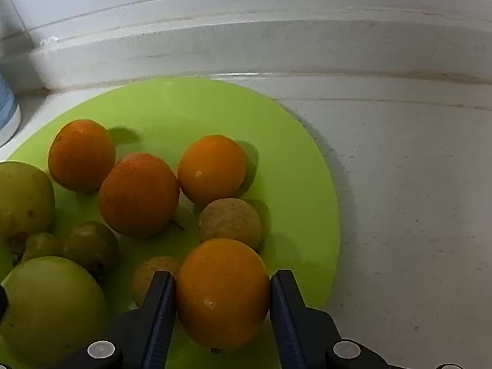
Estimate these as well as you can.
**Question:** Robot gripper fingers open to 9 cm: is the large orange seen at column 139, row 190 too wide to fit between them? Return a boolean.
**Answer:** False

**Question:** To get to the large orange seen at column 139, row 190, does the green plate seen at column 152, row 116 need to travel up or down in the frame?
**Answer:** Down.

